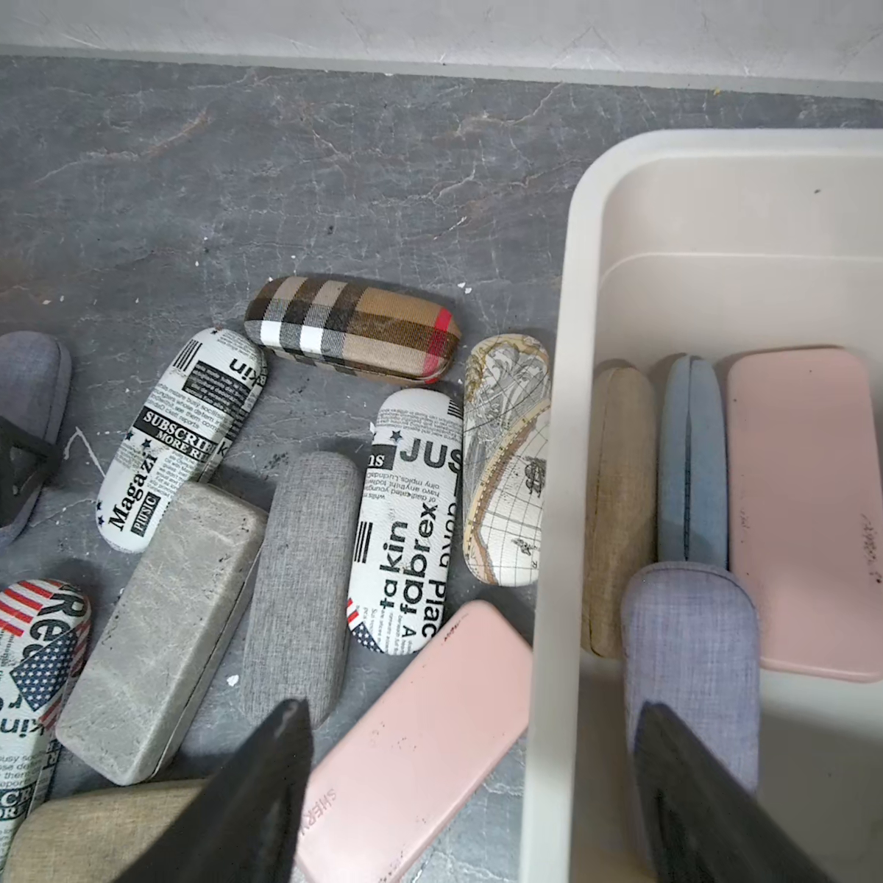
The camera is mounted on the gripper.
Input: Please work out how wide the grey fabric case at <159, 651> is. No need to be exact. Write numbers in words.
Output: seven centimetres
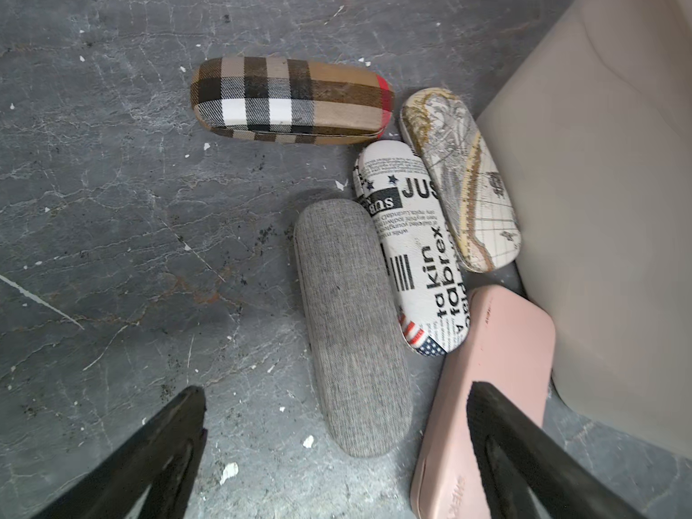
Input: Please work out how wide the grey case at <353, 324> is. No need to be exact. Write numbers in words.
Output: six centimetres
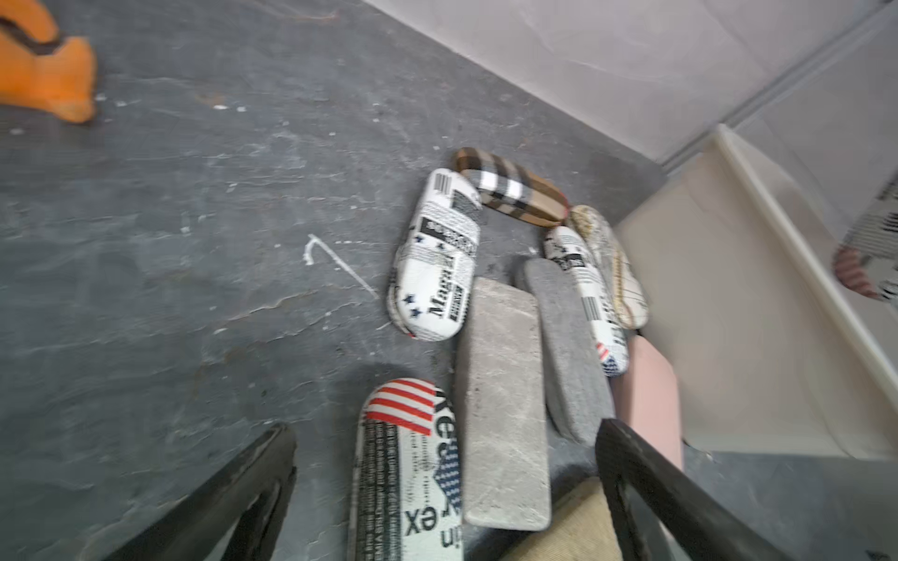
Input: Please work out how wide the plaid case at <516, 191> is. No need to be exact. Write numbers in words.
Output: five centimetres
